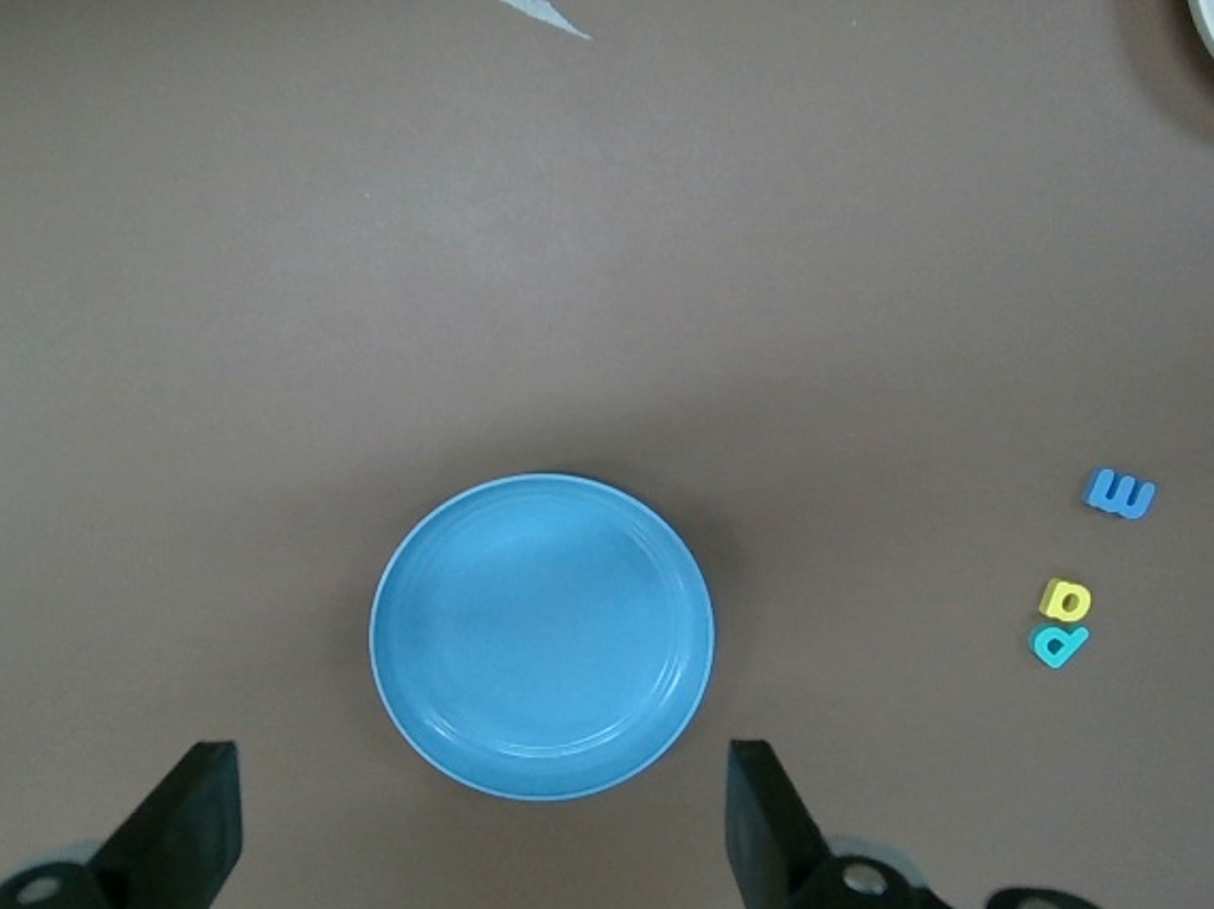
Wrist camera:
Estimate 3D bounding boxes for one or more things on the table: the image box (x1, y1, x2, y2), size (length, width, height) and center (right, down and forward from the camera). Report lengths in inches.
1. blue plate: [371, 474, 715, 800], [7.5, 7.5, 0.8], [-1.5, 4.2, 19.2] in

